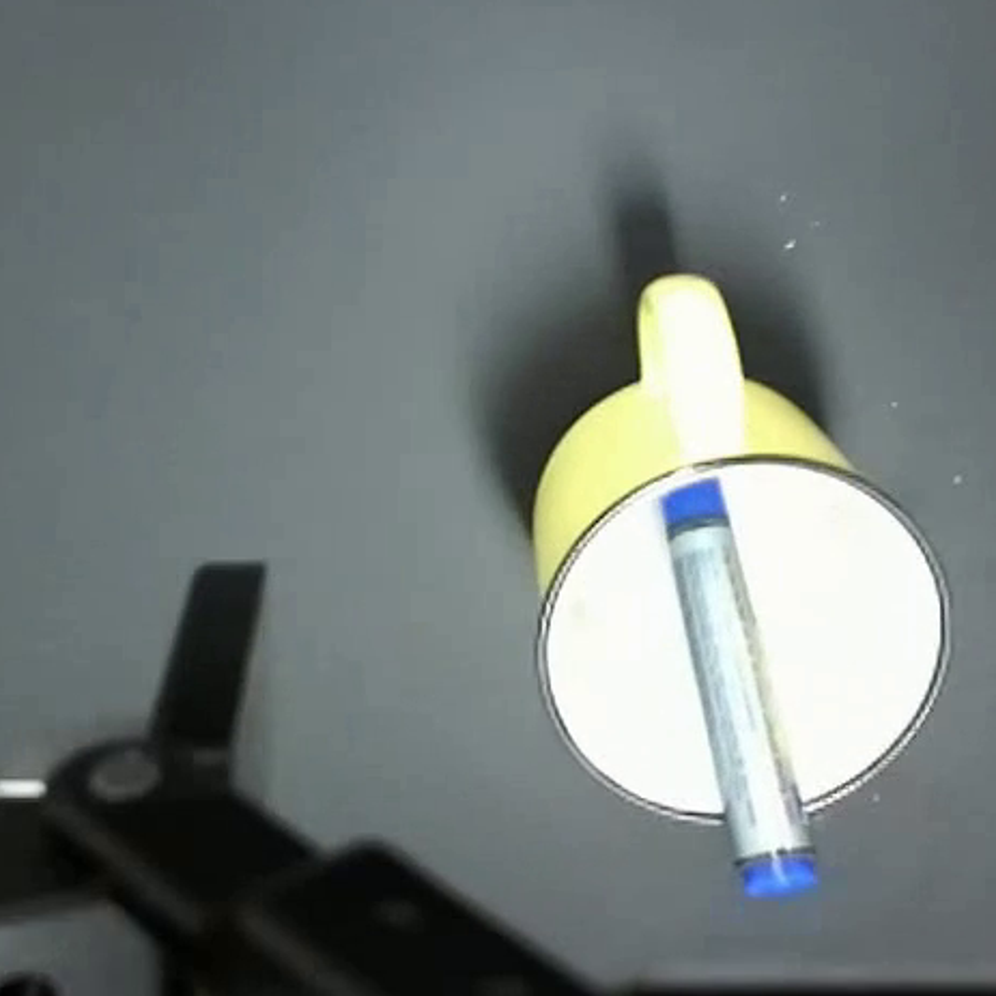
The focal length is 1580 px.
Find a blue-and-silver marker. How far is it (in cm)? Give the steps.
Location: (769, 827)
Endpoints: (682, 486), (784, 895)
Apparent size = sqrt((784 - 682)^2 + (895 - 486)^2) = 422 px
Physical size: about 9.8 cm
Depth = focal length * physical size / apparent size = 1580 * 9.8 / 422 = 36.7 cm
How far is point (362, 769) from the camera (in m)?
0.48
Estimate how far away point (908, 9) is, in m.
0.41
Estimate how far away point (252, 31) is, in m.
0.41
